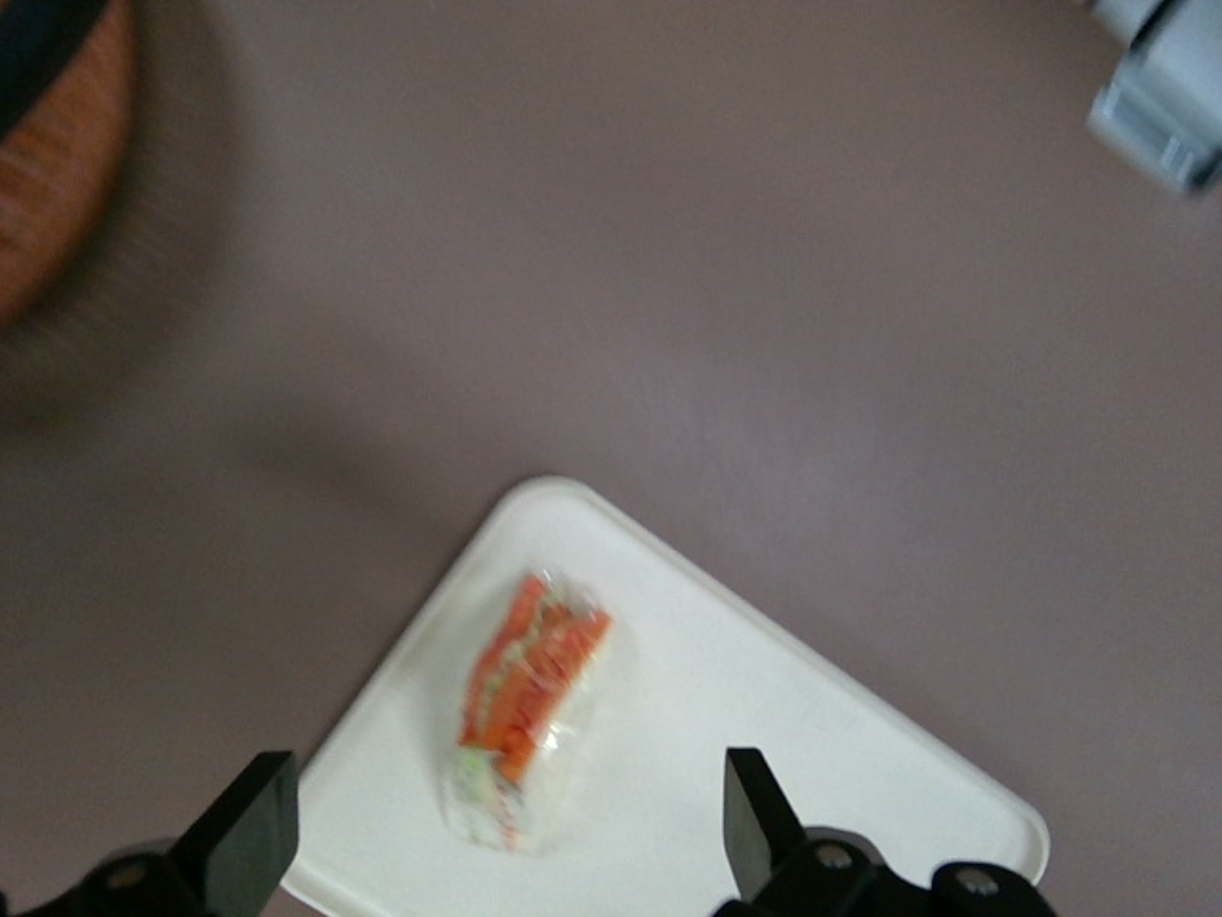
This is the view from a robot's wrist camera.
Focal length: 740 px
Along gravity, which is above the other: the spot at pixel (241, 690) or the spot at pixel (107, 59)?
The spot at pixel (107, 59).
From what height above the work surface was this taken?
Approximately 38.1 cm.
